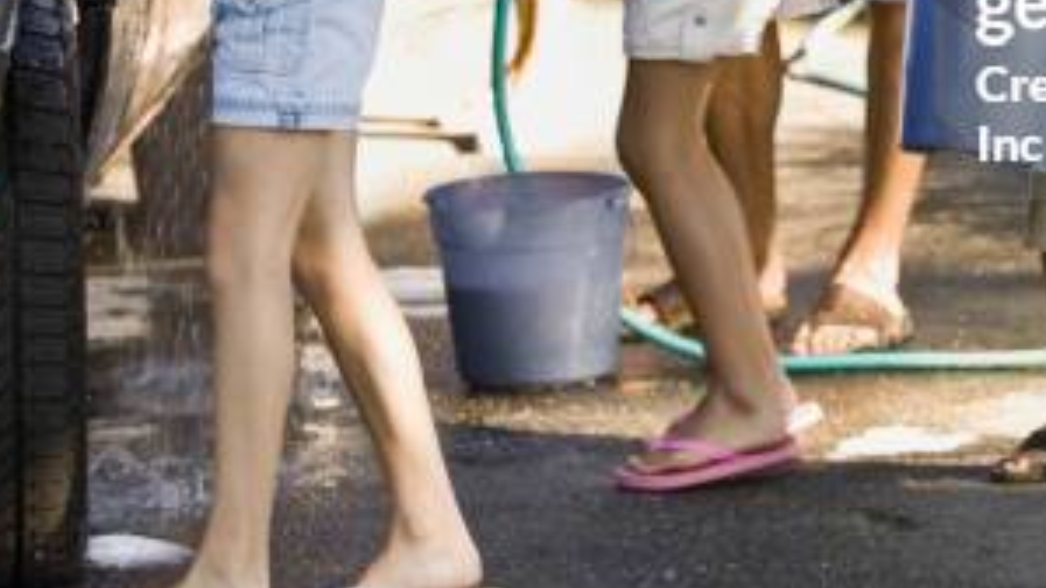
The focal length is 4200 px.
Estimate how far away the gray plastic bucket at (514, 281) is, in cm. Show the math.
Endpoints: (528, 169), (526, 392)
Physical size ≈ 32.1 cm
Size in pixels = sqrt((528 - 526)^2 + (392 - 169)^2) = 223 px
Depth = focal length * physical size / size in pixels = 4200 * 32.1 / 223 = 604.6 cm
